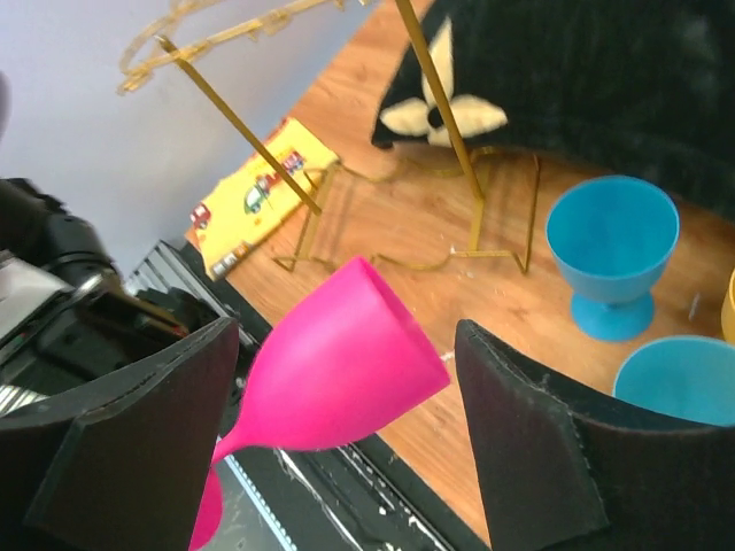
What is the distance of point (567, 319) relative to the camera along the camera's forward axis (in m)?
0.46

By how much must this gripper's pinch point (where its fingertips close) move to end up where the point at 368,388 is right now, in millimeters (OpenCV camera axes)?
(8, 32, 51)

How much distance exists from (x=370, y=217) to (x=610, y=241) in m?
0.34

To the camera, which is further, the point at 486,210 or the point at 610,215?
the point at 486,210

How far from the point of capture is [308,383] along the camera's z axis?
0.20 metres

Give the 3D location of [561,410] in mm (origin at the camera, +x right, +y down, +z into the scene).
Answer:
(34, 23, 76)

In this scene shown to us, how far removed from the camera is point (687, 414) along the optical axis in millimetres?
325

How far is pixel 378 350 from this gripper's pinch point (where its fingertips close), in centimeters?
5.1

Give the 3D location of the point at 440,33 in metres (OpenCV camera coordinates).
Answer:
(0.082, -0.257, 0.477)

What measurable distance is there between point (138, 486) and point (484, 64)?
1.517 ft

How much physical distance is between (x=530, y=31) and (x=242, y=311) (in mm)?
519

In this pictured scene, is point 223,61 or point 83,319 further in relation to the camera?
point 223,61

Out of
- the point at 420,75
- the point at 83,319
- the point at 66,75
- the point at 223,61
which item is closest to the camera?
the point at 83,319

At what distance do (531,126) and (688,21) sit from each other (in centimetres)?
14.2

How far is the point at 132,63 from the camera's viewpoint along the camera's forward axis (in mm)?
689

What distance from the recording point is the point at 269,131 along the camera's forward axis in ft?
2.93

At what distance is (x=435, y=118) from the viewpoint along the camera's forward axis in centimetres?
50.7

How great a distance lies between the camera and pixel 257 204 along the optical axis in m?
0.75

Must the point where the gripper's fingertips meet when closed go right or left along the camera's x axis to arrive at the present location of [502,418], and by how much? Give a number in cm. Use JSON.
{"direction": "right", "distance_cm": 3.8}

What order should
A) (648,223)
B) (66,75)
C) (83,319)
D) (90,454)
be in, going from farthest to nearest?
1. (66,75)
2. (648,223)
3. (83,319)
4. (90,454)

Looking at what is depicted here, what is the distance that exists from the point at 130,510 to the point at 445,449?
1.386 feet

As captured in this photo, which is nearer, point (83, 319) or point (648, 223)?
point (83, 319)

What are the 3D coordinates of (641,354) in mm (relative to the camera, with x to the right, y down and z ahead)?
(171, 50, 273)

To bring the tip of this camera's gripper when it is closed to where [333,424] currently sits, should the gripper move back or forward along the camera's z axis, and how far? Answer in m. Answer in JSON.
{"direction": "forward", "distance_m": 0.057}

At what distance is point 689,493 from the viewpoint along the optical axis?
0.05 meters

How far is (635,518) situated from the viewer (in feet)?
0.19

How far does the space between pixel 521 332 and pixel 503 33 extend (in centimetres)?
29.7
